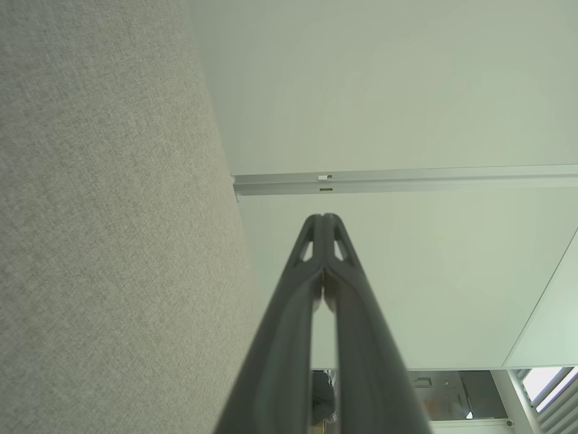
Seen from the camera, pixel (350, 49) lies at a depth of 54.2cm.
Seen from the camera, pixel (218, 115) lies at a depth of 65.7cm.
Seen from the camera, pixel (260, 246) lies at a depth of 89.8cm.
